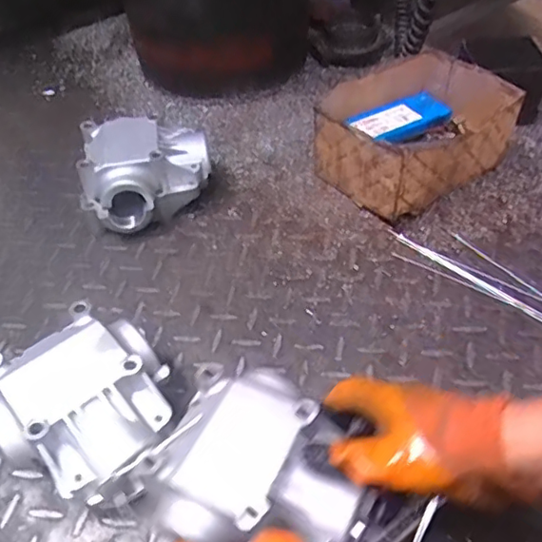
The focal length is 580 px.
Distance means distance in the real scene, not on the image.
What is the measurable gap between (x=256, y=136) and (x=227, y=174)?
83 mm

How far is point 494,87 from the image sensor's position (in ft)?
2.207

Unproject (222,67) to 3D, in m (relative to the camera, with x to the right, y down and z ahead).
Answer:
(-0.070, -0.291, 0.820)

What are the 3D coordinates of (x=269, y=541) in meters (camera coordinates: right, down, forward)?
(-0.001, 0.153, 0.325)

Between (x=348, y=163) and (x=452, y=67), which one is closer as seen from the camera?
(x=348, y=163)

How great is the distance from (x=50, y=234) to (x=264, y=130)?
318 millimetres

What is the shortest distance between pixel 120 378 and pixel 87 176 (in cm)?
28.9

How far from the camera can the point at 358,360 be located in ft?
1.776

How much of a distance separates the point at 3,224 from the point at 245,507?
1.648 ft

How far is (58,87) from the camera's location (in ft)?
3.033

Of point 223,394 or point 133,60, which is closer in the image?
point 223,394

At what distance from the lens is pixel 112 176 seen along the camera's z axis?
640mm

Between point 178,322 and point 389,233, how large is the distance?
0.256 m

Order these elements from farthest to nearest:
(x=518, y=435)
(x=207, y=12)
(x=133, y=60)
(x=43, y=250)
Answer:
(x=133, y=60) → (x=207, y=12) → (x=43, y=250) → (x=518, y=435)

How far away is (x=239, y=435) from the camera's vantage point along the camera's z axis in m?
0.409

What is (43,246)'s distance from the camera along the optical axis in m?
0.672

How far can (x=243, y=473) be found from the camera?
38.8 cm

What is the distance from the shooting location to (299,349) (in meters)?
0.555

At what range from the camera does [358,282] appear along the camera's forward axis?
0.605 meters

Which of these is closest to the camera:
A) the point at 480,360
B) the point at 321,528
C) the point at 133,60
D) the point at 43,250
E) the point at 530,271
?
the point at 321,528

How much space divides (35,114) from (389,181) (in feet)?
1.849

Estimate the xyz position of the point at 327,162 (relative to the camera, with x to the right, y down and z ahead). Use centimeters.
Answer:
(6.7, -13.0, 68.6)
